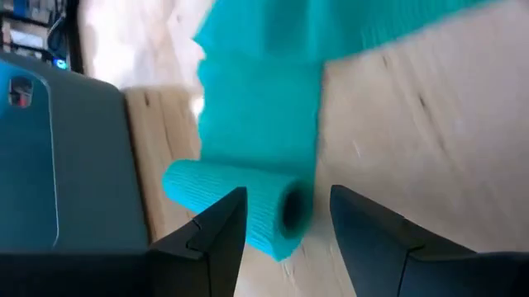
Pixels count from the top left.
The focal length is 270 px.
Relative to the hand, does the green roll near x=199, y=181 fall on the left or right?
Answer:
left
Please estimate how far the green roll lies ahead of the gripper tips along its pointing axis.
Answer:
1.9 inches
